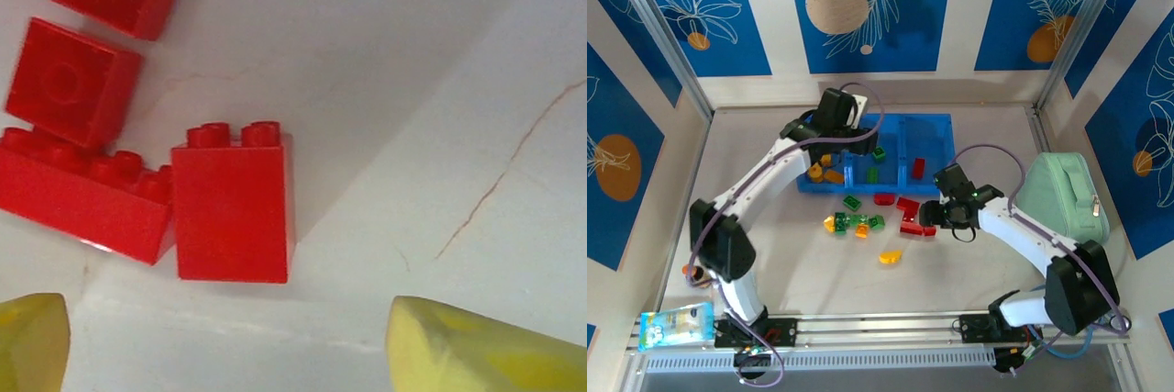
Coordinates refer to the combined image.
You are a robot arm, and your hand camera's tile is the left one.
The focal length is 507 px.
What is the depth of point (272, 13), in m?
0.16
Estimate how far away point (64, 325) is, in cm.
9.2
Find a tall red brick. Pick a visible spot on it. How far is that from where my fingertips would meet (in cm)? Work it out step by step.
Where the fingertips would meet: at (229, 319), depth: about 9.4 cm
Tall red brick: at (231, 204), depth: about 13.8 cm
Forward = object depth - fingertip depth = 13.8 - 9.4 = 4.4 cm
Right of the fingertips: about 0.1 cm
Down from the fingertips: about -1.6 cm
Total distance = sqrt(forward^2 + right^2 + down^2) = sqrt(4.4^2 + 0.1^2 + (-1.6)^2) = 4.7 cm
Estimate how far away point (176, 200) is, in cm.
14.1
